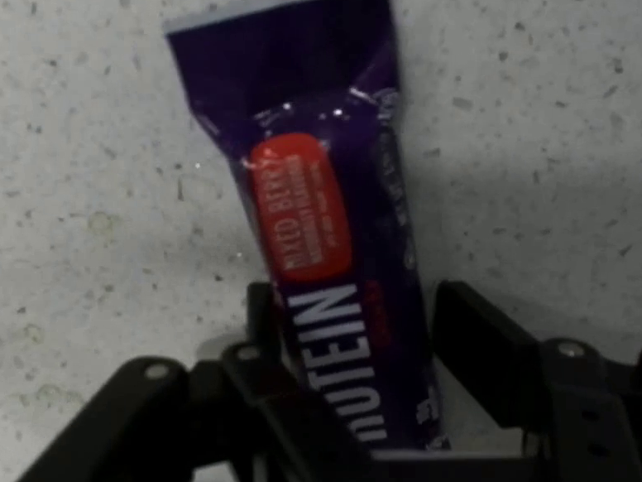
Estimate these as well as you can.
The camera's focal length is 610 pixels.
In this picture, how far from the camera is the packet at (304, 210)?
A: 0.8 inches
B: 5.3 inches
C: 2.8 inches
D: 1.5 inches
B
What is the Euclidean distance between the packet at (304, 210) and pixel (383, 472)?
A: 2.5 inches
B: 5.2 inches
A
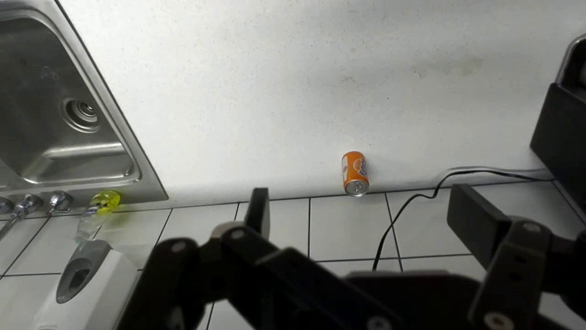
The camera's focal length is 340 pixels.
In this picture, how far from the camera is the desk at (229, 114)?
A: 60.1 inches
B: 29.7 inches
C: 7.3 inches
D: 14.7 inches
B
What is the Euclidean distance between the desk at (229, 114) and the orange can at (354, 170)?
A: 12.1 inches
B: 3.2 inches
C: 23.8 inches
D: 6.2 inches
A
